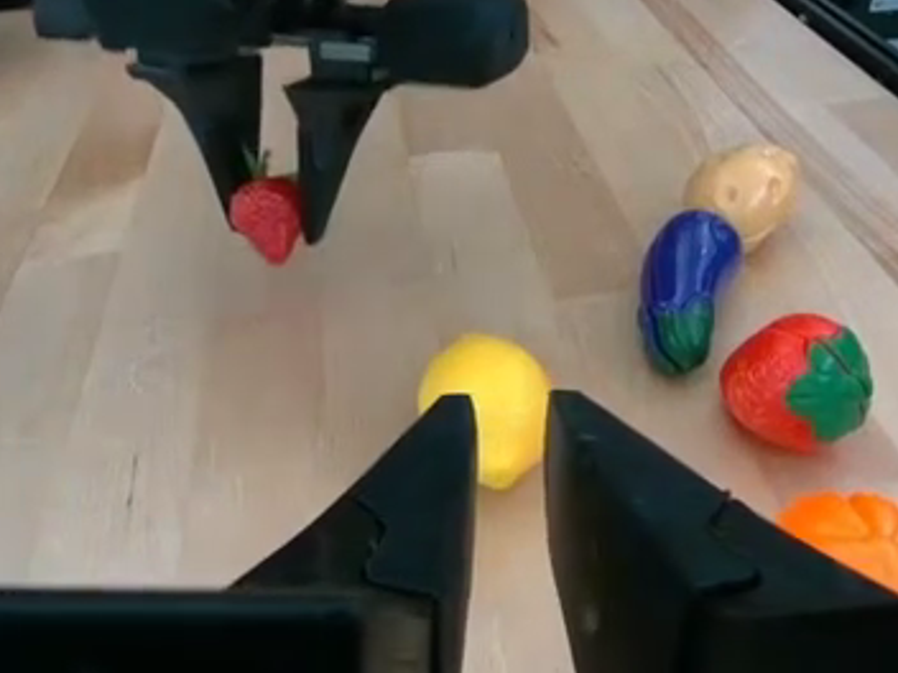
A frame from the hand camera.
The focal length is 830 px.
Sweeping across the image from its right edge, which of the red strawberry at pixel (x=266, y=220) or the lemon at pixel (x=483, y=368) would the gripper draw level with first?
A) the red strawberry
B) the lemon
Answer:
B
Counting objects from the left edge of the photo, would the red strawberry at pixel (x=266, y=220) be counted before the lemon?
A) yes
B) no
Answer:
A
